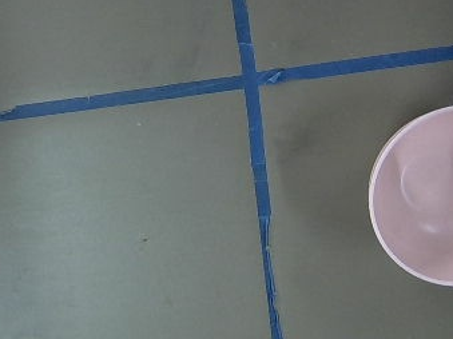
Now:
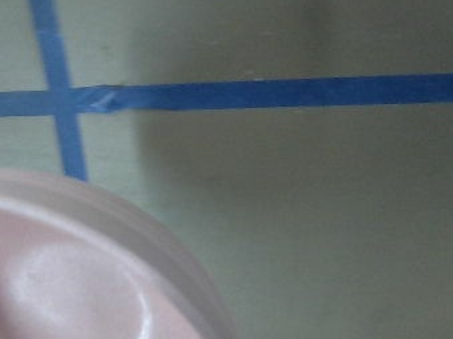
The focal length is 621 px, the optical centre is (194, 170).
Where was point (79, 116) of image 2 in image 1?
[259, 87]
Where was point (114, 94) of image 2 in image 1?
[280, 73]
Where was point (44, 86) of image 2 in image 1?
[240, 72]
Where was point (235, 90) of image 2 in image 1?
[344, 64]
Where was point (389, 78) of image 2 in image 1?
[419, 51]
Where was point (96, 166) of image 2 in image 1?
[267, 118]
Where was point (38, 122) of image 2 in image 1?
[234, 93]
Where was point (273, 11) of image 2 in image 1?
[361, 23]
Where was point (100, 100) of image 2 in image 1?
[272, 77]
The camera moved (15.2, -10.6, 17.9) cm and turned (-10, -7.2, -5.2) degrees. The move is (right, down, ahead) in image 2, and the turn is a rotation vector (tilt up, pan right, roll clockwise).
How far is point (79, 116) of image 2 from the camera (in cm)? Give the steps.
Match in image 1: (259, 87)
Lens distortion: small
With the camera's turn undone = (259, 87) rotated by (10, 7.2, 5.2) degrees = (357, -20)
Parallax in x = 357 - 79 = 278 px
Pixels from centre = 357 - 194 = 163 px
Depth = (focal length * move right - pixels from centre * move ahead) / parallax = (621 * 15.2 - 163 * 17.9) / 278 = (9439.2 - 2917.7) / 278 = 6521.5 / 278 = 23.5 cm
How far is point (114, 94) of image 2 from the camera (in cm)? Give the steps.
Match in image 1: (280, 73)
Lens distortion: small
With the camera's turn undone = (280, 73) rotated by (10, 7.2, 5.2) degrees = (381, -34)
Parallax in x = 381 - 114 = 267 px
Pixels from centre = 381 - 194 = 187 px
Depth = (focal length * move right - pixels from centre * move ahead) / parallax = (621 * 15.2 - 187 * 17.9) / 267 = (9439.2 - 3347.3) / 267 = 6091.9 / 267 = 22.8 cm
